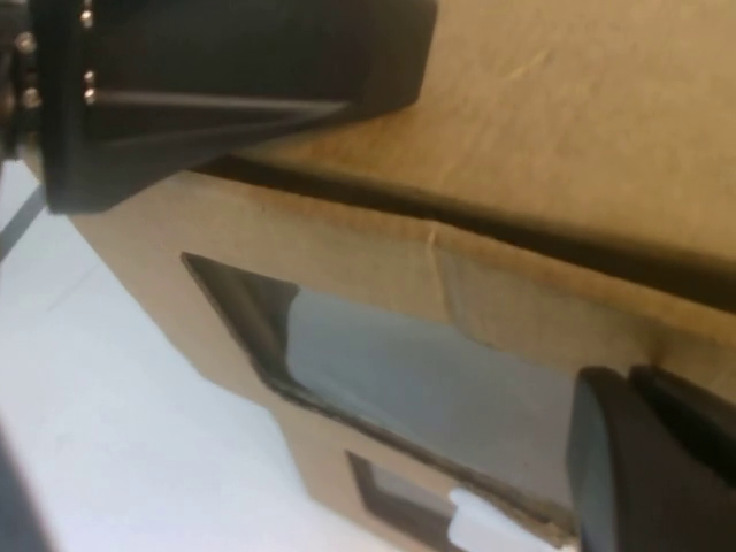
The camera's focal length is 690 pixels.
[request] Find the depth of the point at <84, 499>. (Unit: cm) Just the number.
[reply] 47
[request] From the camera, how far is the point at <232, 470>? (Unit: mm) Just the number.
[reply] 451
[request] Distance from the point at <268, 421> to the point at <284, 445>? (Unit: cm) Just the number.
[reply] 2
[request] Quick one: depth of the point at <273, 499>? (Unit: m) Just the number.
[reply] 0.43
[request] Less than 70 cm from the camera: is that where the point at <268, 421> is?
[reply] Yes
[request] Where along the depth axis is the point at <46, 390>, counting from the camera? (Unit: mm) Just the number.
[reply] 543
